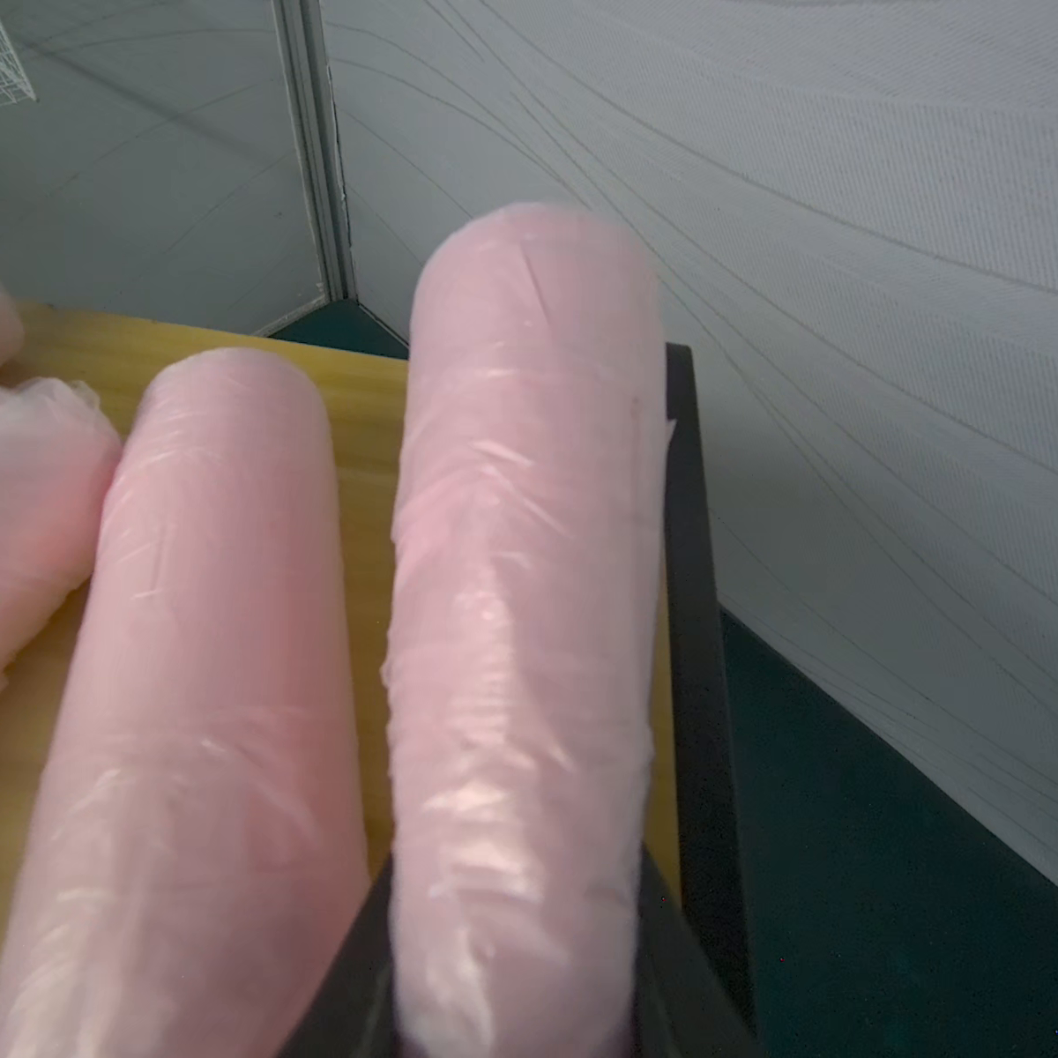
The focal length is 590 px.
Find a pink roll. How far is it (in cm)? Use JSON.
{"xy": [191, 883], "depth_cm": 8.9}
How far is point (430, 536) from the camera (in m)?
0.091
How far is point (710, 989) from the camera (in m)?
0.066
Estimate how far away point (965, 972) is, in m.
0.441
